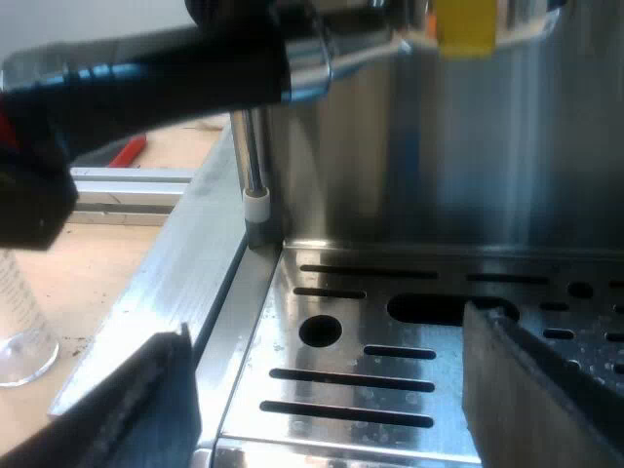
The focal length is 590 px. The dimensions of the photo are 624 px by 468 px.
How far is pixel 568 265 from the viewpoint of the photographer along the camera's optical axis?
0.277 meters

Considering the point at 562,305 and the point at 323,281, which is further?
the point at 323,281

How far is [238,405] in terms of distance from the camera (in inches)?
9.32

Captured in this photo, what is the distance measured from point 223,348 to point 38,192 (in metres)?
0.130

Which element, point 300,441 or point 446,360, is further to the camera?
point 446,360

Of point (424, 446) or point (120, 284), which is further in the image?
point (120, 284)

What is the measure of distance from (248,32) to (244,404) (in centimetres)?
14.0

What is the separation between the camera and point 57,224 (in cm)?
16.3

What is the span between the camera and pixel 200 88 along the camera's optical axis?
16.8 centimetres

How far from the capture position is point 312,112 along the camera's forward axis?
0.262m

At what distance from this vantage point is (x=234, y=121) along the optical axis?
0.262 m

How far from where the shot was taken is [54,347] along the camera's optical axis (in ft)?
1.128

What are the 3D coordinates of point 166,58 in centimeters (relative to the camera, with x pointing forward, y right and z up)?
(16.1, -4.2, 5.0)

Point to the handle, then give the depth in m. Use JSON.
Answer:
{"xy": [175, 78], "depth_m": 0.162}

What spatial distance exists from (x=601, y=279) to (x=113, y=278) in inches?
11.39

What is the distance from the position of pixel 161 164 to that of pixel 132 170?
0.188 feet

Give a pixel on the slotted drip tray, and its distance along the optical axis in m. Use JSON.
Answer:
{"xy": [390, 390], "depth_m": 0.235}

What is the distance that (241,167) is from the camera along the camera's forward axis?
27.7 centimetres

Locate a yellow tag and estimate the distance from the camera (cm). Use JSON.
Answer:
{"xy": [466, 24], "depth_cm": 16.7}

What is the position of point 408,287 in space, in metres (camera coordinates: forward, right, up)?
(0.278, 0.041, -0.020)

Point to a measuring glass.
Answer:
(19,322)

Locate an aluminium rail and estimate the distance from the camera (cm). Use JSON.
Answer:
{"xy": [127, 180], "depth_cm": 43.0}
